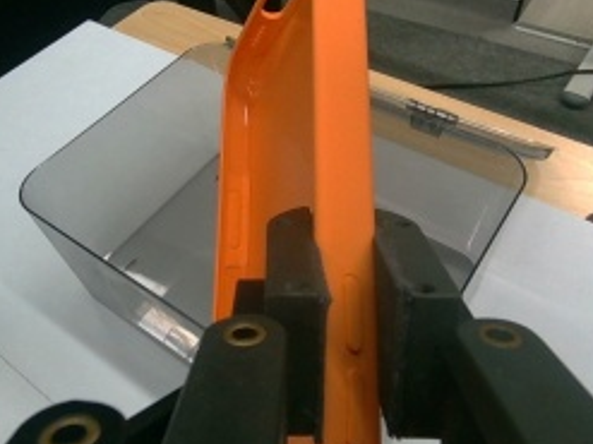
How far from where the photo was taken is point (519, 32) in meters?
1.636

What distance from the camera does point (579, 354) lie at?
0.308 m

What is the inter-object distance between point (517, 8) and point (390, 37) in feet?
1.293

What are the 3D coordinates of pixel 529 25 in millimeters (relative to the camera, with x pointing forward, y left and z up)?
(1631, -724, 613)

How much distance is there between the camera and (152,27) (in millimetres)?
596

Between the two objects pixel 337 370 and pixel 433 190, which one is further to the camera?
pixel 433 190

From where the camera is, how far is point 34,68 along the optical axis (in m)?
0.521

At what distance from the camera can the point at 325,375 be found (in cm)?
7.8

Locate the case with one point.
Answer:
[298, 130]

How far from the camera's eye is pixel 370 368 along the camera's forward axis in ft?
0.281

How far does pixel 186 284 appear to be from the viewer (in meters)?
0.351

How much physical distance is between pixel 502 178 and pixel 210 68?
21.3cm

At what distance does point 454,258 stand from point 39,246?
0.297 meters

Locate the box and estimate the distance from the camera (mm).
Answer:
[92,229], 354 mm

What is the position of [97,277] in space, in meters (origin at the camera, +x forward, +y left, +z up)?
(0.287, 0.111, -0.031)

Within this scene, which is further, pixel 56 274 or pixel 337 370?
pixel 56 274

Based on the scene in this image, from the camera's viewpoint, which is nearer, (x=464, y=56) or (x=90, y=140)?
(x=90, y=140)

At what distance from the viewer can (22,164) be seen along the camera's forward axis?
435 mm

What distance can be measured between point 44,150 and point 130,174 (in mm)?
137
